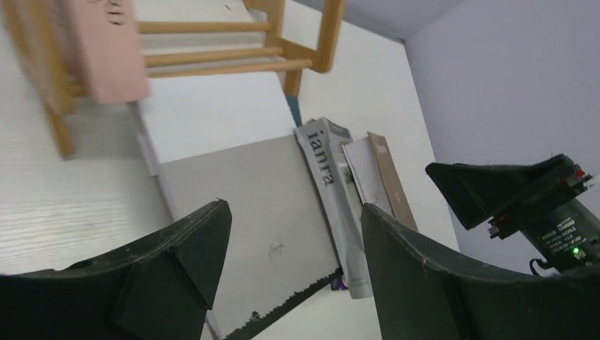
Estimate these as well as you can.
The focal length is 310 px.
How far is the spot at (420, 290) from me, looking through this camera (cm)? 7.1 cm.
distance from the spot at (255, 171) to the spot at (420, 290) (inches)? 11.1 in.
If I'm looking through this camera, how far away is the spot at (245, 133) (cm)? 34.3 cm.
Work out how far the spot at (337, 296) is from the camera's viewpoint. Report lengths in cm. 51.3 cm.
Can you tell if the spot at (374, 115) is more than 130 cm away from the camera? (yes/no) No.
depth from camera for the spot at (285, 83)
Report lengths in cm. 54.4 cm.
